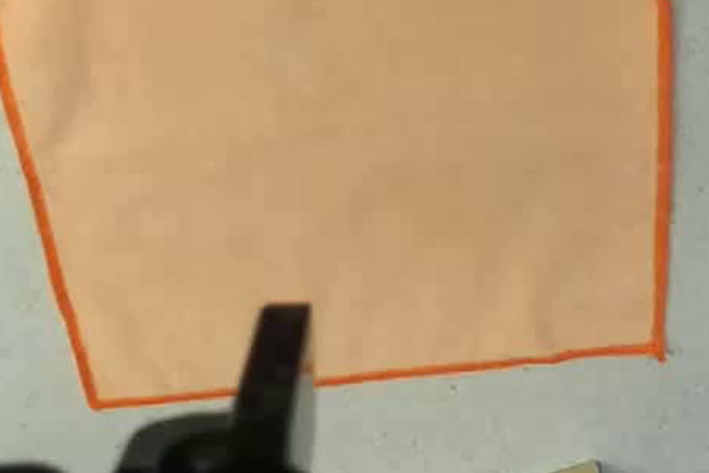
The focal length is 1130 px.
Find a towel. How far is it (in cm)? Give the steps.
Position in the image: (346, 82)
Endpoints: (2, 105), (674, 40)
Size in the image = sqrt((674 - 2)^2 + (105 - 40)^2) = 675 px
Physical size ≈ 28.3 cm
Distance = focal length * physical size / size in the image = 1130 * 28.3 / 675 = 47.4 cm
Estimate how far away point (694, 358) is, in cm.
54.3
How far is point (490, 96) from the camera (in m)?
0.482
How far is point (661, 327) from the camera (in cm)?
53.6
